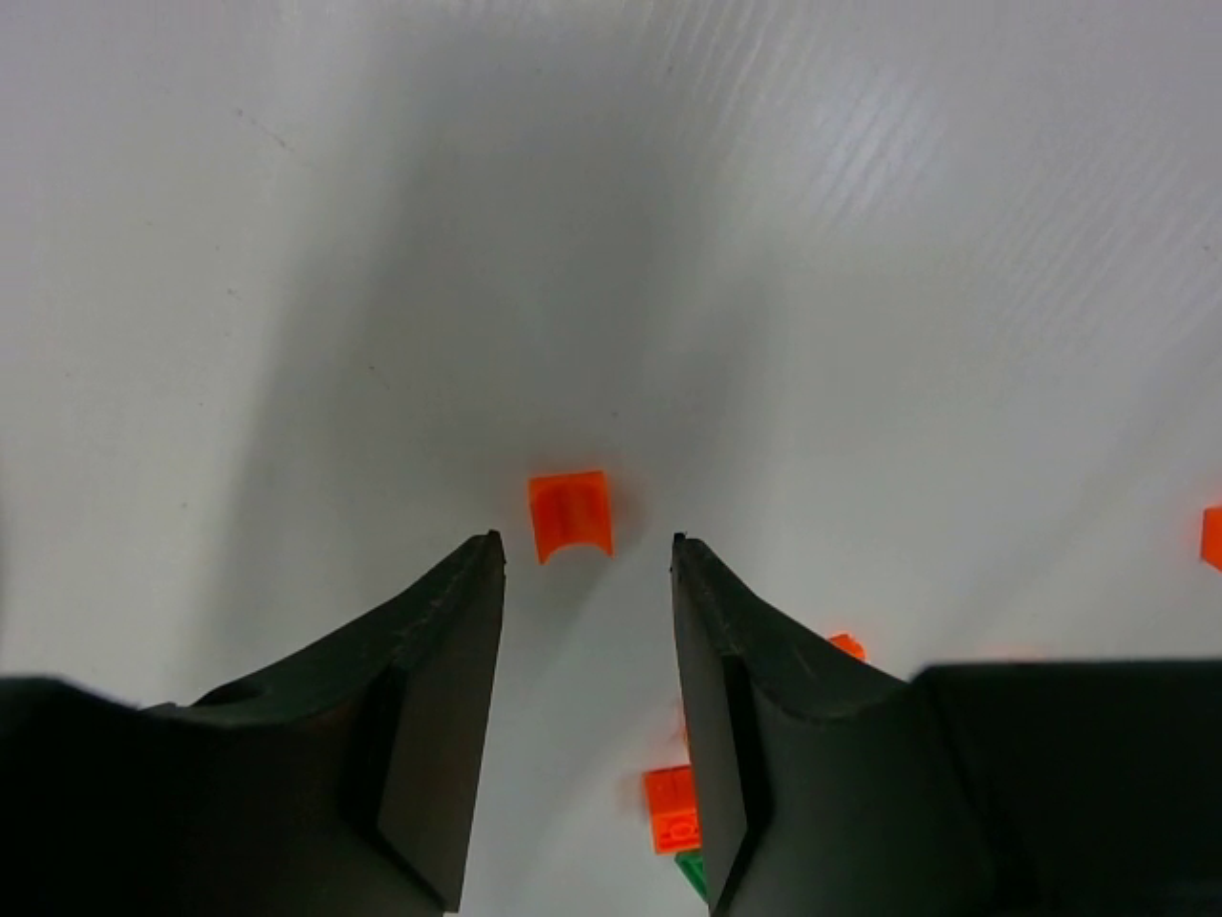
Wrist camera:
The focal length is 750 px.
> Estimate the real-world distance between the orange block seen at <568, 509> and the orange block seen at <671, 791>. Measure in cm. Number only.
9.0
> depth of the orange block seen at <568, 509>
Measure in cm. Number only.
15.8
